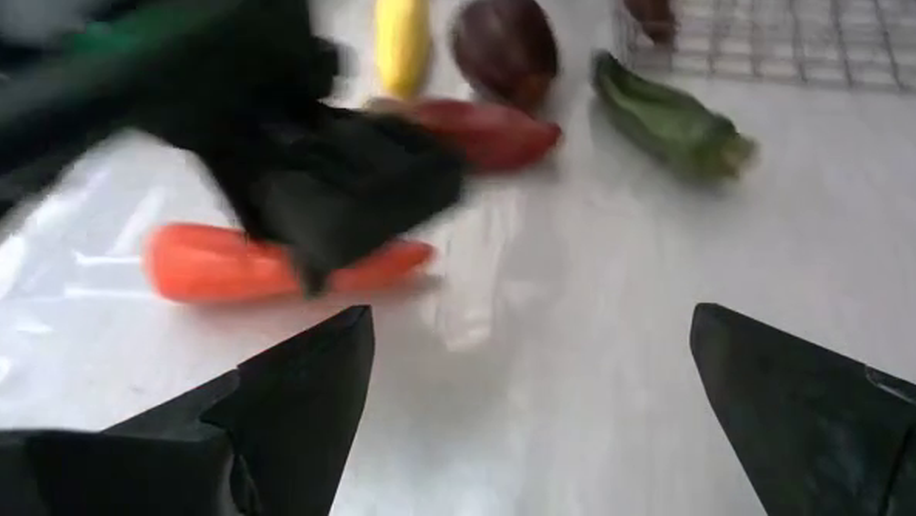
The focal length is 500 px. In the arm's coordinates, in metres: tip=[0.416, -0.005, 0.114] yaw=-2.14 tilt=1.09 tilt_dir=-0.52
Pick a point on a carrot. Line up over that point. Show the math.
Carrot: pixel (220, 263)
Going straight down, the gripper lands at: (541, 488)
Gap right in the image: about -0.149 m
Gap up in the image: about 0.098 m
Image right, in the arm's axes = (cos(yaw), sin(yaw)) = (cos(-2.14), sin(-2.14)) = (-0.539, -0.842)
Image up, in the arm's axes = (-sin(yaw), cos(yaw)) = (0.842, -0.539)
Move = gap right * image right + gap up * image up = -0.149 * (-0.539, -0.842) + 0.098 * (0.842, -0.539) = (0.163, 0.073) m
New position = tip + move = (0.416, -0.005) + (0.163, 0.073) = (0.579, 0.068) m
Distance to move = sqrt(0.163^2 + 0.073^2) = 0.179 m
Lined up to begin with (within 0.02 m)? 0.179 >= 0.02, so no
